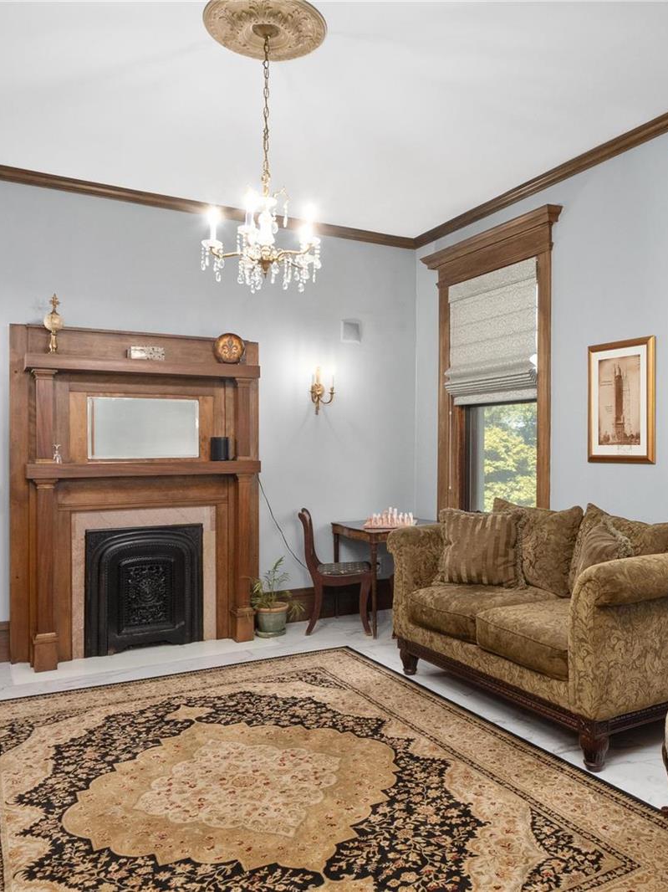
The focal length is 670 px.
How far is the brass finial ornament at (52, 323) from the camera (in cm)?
411.7
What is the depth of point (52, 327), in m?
4.05
